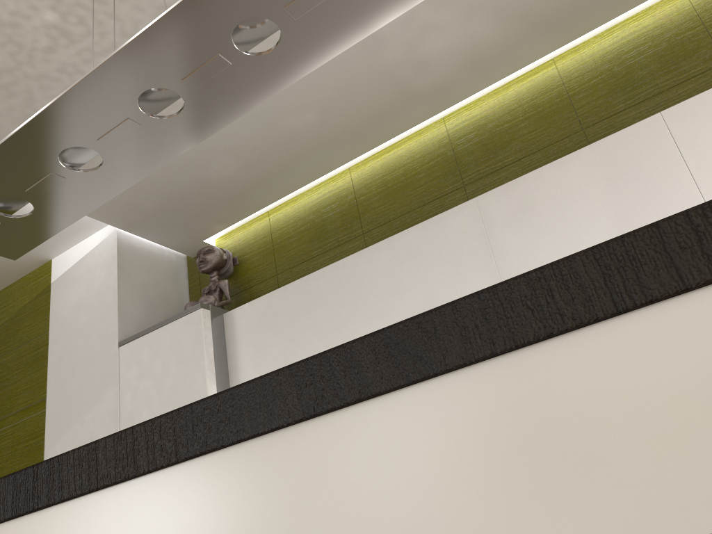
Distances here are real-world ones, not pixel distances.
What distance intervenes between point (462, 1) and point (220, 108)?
3.75 ft

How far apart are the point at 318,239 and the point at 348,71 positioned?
2.93ft

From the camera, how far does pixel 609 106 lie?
240 centimetres

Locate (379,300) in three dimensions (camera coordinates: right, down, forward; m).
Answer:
(0.09, 0.12, 2.32)

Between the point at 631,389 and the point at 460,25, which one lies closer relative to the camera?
the point at 631,389

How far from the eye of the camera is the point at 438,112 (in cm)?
271

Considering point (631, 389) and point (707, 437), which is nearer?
point (707, 437)

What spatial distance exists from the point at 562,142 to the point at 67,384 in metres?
2.53

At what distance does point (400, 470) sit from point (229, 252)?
2.83 meters

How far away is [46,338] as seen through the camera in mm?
3196

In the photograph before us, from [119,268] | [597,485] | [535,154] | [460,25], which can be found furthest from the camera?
[119,268]

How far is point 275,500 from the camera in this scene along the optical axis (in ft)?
1.76

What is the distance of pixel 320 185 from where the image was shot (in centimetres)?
311

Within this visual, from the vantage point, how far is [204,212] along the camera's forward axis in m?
3.09

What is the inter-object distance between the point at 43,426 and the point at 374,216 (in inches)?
74.8

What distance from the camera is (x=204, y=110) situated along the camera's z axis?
1.47 metres

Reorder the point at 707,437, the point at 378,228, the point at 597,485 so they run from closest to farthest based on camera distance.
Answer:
the point at 707,437 → the point at 597,485 → the point at 378,228

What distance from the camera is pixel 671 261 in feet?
1.36

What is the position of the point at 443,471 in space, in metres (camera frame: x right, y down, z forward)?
(0.07, 0.15, 0.46)

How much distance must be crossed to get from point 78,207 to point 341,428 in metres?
1.45

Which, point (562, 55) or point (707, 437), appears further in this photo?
point (562, 55)

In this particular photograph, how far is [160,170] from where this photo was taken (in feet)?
8.94

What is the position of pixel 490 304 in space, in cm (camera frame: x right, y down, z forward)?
(10, 3, 48)
